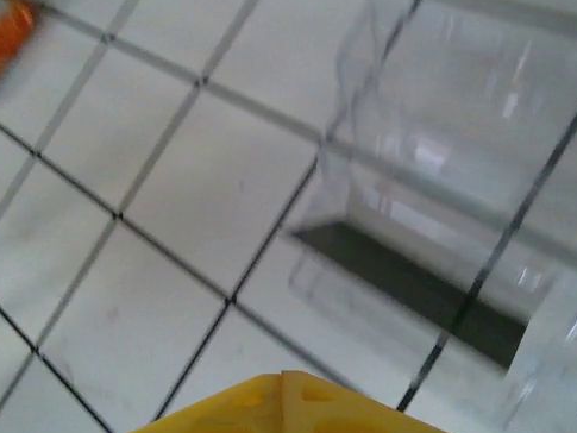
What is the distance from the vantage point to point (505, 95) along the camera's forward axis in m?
0.23

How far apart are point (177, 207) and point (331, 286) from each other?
10.6 centimetres

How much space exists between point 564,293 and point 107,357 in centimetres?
23.6

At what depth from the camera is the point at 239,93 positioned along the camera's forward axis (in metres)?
0.28

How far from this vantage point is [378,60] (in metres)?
0.26

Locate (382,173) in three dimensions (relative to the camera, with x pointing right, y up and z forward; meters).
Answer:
(0.047, 0.022, 0.238)

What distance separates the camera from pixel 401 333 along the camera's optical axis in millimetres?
214

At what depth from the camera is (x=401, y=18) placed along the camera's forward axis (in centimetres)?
25.8

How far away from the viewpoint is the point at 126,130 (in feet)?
1.02

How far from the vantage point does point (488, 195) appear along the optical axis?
0.22 m

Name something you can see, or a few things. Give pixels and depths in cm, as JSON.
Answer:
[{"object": "dark flat strip", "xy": [413, 286], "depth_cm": 21.8}]

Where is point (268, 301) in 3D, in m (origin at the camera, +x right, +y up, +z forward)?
(-0.011, -0.044, 0.242)

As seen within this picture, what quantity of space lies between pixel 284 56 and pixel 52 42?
0.21m

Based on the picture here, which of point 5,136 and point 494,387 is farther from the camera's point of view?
point 5,136

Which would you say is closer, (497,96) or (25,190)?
(497,96)

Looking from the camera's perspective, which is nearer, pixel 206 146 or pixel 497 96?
pixel 497 96

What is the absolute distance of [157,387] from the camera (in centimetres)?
25.1
